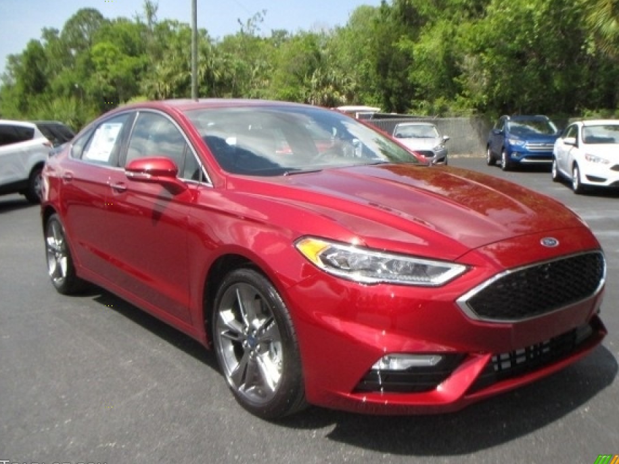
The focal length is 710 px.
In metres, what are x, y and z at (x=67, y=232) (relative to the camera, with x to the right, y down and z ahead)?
(-1.97, 0.00, 5.78)

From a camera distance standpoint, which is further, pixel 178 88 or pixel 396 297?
pixel 178 88

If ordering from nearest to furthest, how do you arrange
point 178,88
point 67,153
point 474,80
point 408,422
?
point 408,422, point 67,153, point 474,80, point 178,88

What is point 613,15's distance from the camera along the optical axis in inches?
737

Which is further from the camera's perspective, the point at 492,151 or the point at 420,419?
the point at 492,151

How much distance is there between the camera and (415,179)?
4.00 meters

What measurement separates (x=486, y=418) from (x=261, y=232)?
143 cm

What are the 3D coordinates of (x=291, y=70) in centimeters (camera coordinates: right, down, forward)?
(-135, -1236, 5398)

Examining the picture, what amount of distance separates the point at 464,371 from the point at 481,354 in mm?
104

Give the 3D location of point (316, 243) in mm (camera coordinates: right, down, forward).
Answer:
(30, 53, 3162)

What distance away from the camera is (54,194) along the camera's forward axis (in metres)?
5.98

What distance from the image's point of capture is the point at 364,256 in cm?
303

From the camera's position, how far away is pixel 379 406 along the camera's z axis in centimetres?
302

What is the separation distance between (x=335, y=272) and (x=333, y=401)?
580 millimetres

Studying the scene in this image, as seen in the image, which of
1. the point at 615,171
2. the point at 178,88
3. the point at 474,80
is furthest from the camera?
the point at 178,88

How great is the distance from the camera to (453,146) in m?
31.6

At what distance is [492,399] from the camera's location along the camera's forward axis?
3668 millimetres

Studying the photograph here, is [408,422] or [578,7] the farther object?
[578,7]

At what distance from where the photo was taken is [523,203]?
12.2ft

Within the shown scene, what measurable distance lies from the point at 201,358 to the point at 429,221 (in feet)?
6.41

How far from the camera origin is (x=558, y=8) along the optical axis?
82.9 ft

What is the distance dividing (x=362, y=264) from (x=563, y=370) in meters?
1.68

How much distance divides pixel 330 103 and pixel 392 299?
50.3 m
